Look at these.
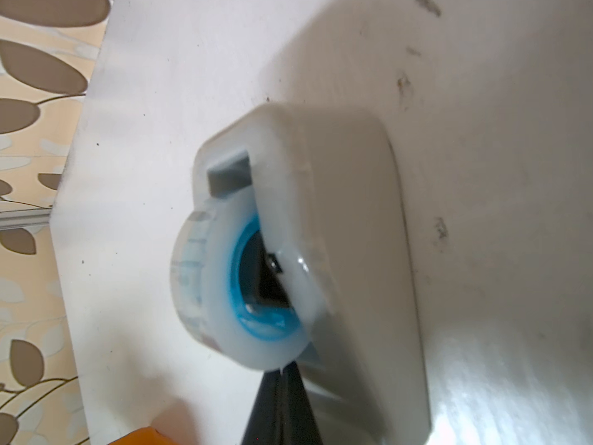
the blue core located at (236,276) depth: 0.072 metres.
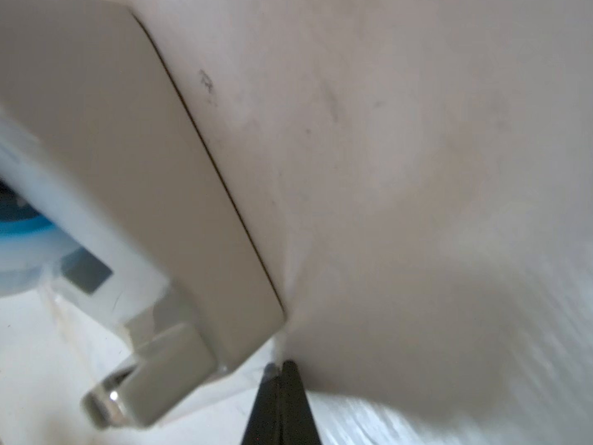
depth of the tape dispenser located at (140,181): 0.067 metres.
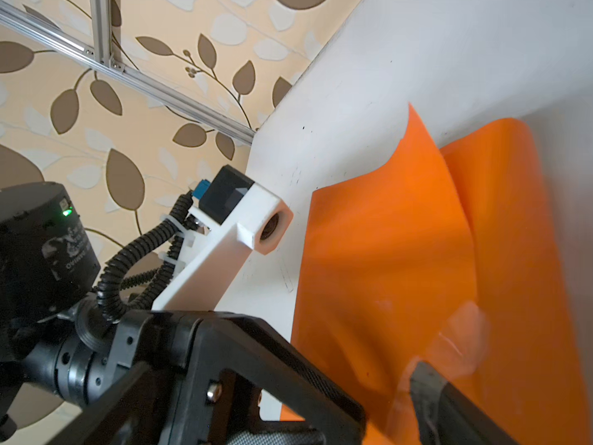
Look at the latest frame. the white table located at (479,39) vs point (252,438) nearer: Point (252,438).
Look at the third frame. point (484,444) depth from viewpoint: 0.063 metres.
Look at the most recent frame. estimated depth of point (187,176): 0.761 metres.
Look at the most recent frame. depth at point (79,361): 0.143 metres.
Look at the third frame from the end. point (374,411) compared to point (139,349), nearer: Point (374,411).
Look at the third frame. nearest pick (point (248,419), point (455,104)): Point (248,419).
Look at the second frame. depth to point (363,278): 0.076 metres.
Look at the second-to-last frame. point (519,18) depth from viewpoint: 0.049 metres.
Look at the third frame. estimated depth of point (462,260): 0.125 metres.
